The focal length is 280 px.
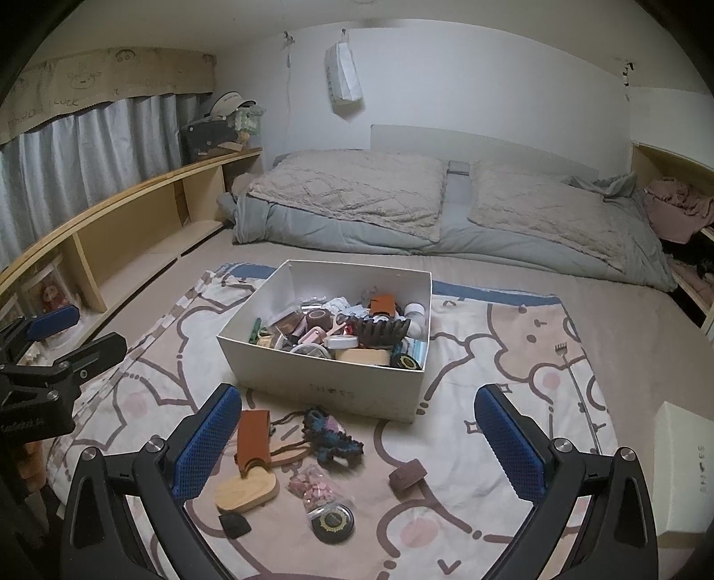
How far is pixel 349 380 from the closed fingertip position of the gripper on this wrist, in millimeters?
231

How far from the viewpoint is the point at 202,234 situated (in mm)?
966

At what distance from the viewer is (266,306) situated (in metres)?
0.521

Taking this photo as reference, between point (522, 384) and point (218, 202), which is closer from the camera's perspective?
point (522, 384)

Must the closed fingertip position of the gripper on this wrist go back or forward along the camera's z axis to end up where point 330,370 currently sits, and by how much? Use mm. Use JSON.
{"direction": "forward", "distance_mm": 219}

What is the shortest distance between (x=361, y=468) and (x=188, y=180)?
1308 mm

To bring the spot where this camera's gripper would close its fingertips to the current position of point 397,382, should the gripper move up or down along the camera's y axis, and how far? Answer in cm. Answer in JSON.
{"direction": "down", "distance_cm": 5.7}

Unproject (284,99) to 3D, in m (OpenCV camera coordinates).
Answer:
(-0.365, -1.011, 1.026)

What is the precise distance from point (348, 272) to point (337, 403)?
0.276 metres

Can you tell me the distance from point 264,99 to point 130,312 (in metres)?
1.164

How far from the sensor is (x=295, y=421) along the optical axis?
383 mm

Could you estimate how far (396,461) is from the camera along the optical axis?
327 millimetres

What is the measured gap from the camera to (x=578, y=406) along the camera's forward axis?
0.352 metres

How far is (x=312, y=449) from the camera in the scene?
33.7cm

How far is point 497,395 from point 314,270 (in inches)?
20.56

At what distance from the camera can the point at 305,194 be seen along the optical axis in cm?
89.1

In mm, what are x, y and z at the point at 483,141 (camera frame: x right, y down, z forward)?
(556, -738, 976)

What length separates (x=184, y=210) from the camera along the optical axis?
1077 millimetres

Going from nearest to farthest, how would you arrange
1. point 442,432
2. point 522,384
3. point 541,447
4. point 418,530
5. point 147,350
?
1. point 541,447
2. point 418,530
3. point 442,432
4. point 522,384
5. point 147,350

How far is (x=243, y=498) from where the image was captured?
0.257 m

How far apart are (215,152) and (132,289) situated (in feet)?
2.522

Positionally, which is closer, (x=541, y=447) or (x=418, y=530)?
(x=541, y=447)

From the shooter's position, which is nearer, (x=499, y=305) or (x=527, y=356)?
(x=527, y=356)

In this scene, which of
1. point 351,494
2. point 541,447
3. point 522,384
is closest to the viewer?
point 541,447

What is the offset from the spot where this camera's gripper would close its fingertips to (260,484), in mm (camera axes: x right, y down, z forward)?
(-124, 186, 147)

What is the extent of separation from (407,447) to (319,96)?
1373 millimetres

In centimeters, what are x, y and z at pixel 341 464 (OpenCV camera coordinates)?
(-2.4, 21.0, 32.4)
